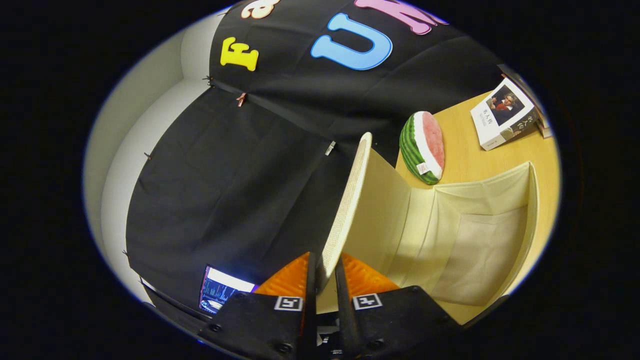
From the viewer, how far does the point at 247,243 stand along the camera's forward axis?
82.7 centimetres

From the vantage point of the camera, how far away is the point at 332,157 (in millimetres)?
1058

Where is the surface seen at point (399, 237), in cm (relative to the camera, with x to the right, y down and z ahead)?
(11.3, 9.0, 22.3)

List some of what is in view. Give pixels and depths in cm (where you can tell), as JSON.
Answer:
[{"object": "wooden table", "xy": [470, 160]}, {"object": "white book", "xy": [505, 115]}, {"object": "lit screen", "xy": [220, 290], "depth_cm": 49.4}, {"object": "cream fabric storage box", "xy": [525, 200]}, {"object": "watermelon-slice toy", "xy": [424, 147], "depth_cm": 42.3}]

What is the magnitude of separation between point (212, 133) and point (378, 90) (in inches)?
41.69

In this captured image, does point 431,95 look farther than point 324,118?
No

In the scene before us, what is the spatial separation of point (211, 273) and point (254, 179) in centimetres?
65.4

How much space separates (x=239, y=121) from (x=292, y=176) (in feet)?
1.941

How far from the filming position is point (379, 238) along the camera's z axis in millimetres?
193

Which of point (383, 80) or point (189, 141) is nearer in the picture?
point (383, 80)

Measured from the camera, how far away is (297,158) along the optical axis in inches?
39.73

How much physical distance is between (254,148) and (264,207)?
42.4 cm

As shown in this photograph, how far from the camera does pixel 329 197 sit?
1010 mm

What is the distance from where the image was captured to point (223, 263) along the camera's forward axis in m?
0.752

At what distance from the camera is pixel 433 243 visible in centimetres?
23.4

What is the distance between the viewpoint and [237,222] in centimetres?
83.6

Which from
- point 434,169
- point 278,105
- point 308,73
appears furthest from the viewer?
point 278,105

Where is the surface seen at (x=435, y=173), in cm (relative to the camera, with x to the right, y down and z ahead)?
(33.7, -4.5, 42.0)
